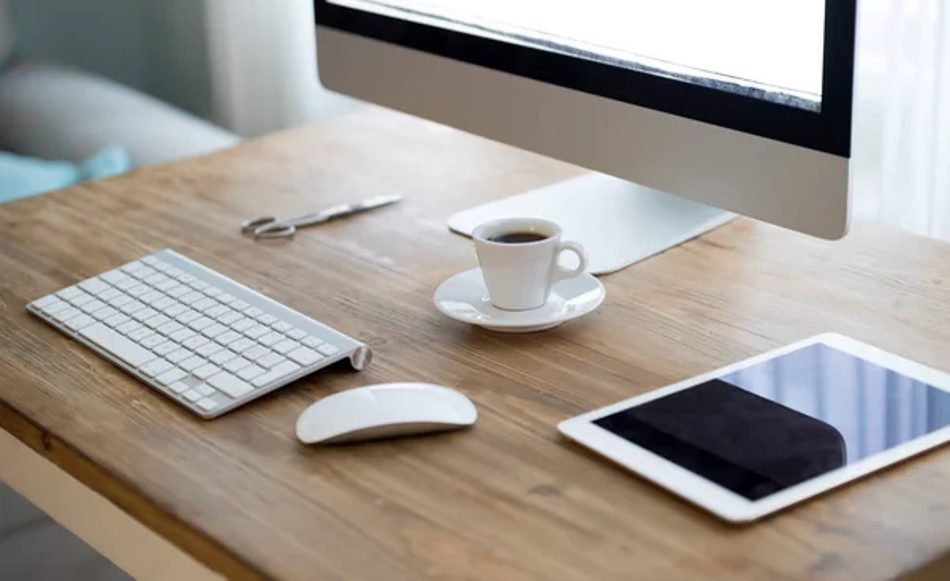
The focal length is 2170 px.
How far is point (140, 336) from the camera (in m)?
1.537
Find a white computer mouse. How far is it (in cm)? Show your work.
Location: (385, 413)
Edges: (298, 421), (472, 404)
Span in the image = √((472 - 298)² + (421 - 404)²) = 175 px
Physical span ≈ 11.3 cm
Depth = focal length · physical span / span in the image = 2170 · 11.3 / 175 = 140.1 cm
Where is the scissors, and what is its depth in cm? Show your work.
Location: (309, 219)
Edges: (243, 231), (401, 198)
Span in the image = √((401 - 243)² + (231 - 198)²) = 161 px
Physical span ≈ 13.2 cm
Depth = focal length · physical span / span in the image = 2170 · 13.2 / 161 = 177.9 cm
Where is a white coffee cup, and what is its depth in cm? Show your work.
Location: (523, 262)
Edges: (478, 260), (586, 265)
Span in the image = √((586 - 478)² + (265 - 260)²) = 108 px
Physical span ≈ 7.6 cm
Depth = focal length · physical span / span in the image = 2170 · 7.6 / 108 = 152.7 cm
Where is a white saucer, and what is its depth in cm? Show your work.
Location: (494, 318)
Edges: (436, 304), (602, 301)
Span in the image = √((602 - 436)² + (304 - 301)²) = 166 px
Physical span ≈ 12.0 cm
Depth = focal length · physical span / span in the image = 2170 · 12.0 / 166 = 156.9 cm
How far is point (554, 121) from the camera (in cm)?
163.0
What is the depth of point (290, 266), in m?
1.682
